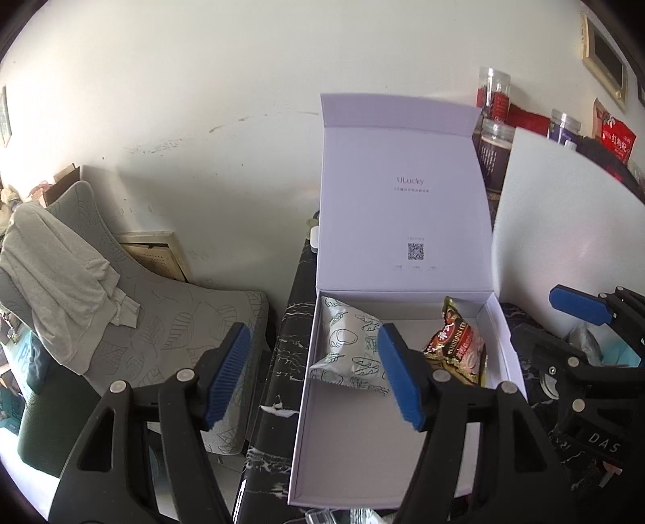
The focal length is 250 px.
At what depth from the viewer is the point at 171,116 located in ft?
1.376

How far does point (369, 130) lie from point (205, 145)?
361mm

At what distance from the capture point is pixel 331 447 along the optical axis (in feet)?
0.635

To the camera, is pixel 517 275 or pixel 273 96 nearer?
pixel 517 275

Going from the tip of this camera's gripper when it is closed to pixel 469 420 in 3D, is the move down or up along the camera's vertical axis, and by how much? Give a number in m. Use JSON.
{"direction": "down", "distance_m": 0.020}

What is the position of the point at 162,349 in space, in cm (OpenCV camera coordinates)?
(-42.5, 25.4, 56.3)

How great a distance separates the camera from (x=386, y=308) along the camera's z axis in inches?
11.21

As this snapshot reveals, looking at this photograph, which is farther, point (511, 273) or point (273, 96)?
point (273, 96)

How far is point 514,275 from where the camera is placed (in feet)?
0.836

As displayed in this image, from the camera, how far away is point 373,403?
8.83 inches

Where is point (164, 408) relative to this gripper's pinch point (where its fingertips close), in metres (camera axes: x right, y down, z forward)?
(-0.044, 0.009, -0.078)

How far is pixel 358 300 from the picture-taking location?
27.9cm

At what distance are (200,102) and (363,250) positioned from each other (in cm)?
44.5

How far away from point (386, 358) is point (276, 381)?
0.651ft

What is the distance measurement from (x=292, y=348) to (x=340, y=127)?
30.2cm

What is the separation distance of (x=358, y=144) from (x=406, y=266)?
0.565 ft

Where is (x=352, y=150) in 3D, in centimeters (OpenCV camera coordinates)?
(5.0, -14.2, 30.2)

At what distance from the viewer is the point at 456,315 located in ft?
0.765

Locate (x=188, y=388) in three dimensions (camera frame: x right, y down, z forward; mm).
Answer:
(-41, 42, 64)

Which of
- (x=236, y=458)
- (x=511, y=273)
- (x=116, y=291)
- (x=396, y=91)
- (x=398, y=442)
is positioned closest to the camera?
(x=398, y=442)

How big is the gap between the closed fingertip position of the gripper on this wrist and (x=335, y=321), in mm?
116

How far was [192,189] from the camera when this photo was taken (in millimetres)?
550

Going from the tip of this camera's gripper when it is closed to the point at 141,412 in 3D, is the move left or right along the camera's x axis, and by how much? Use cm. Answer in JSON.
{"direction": "left", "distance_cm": 5.8}

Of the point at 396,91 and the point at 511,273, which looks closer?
the point at 511,273

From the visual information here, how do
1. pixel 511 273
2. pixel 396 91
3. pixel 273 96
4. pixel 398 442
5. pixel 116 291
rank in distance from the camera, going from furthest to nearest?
1. pixel 116 291
2. pixel 273 96
3. pixel 396 91
4. pixel 511 273
5. pixel 398 442

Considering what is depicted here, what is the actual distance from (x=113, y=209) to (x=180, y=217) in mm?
325

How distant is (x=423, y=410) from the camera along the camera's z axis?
61mm
